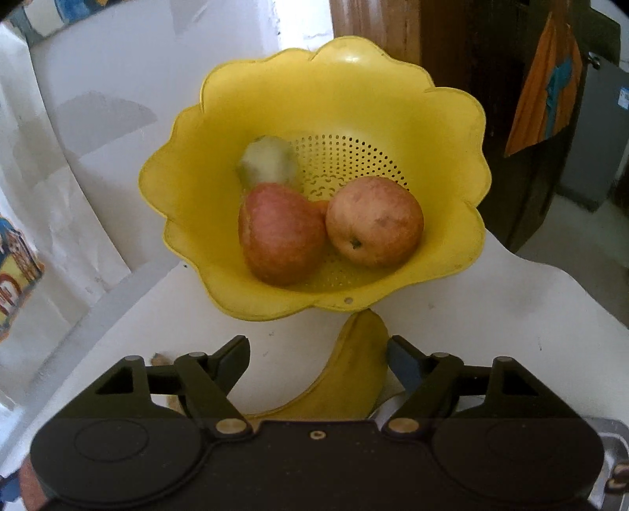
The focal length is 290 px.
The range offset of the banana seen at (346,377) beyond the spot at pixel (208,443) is 9.9 centimeters.
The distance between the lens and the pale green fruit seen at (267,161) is 21.6 centimeters.
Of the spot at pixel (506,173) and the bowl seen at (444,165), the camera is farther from the spot at pixel (506,173).
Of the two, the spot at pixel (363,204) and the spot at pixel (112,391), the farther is the spot at pixel (363,204).
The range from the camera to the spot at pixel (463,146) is 15.8 centimeters.
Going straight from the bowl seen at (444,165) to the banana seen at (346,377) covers 14.5 centimeters.
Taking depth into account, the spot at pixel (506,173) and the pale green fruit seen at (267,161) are 54.8 centimeters apart.
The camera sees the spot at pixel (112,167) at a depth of 16.9 centimeters.
